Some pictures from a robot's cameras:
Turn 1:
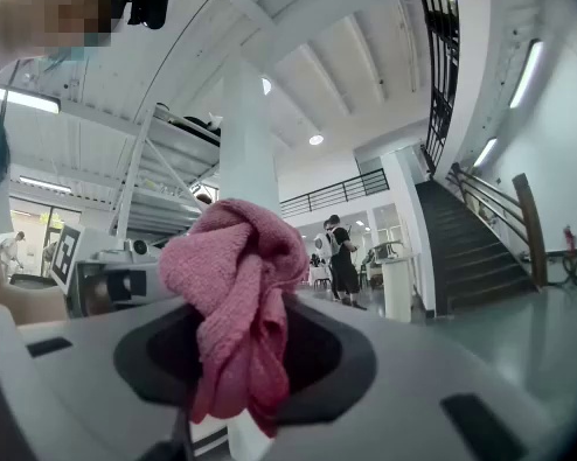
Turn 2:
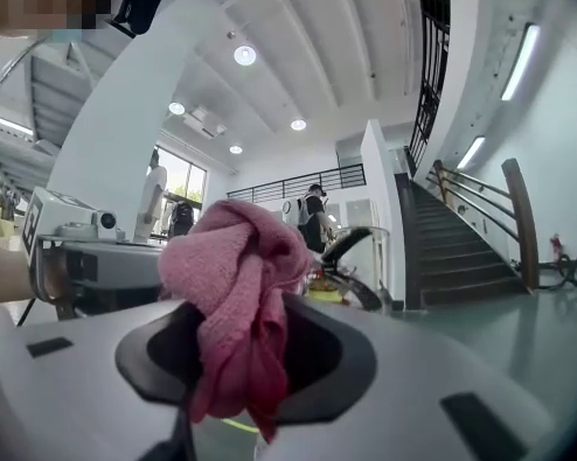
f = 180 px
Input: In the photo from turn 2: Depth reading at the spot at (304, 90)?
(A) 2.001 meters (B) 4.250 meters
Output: B
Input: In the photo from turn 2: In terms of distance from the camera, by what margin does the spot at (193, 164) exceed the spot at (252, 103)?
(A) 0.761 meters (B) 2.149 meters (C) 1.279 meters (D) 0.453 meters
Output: C
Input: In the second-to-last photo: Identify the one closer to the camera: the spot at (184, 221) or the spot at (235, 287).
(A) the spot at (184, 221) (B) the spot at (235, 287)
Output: B
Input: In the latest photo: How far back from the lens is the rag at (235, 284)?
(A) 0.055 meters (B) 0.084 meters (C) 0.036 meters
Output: B
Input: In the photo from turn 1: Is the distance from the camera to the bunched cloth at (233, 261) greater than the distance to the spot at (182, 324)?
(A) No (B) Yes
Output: B
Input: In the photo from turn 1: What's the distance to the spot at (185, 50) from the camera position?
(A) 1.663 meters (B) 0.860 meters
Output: B
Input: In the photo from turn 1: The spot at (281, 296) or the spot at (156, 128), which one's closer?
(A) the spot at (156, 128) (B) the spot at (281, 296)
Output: B
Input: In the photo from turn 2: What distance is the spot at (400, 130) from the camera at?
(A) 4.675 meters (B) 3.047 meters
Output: A
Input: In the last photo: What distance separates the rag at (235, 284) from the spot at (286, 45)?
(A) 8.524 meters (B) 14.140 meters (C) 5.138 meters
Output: C
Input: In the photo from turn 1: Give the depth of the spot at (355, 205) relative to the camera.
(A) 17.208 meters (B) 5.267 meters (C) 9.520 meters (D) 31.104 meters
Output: B
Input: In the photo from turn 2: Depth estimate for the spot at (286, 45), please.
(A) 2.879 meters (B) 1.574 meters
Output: A
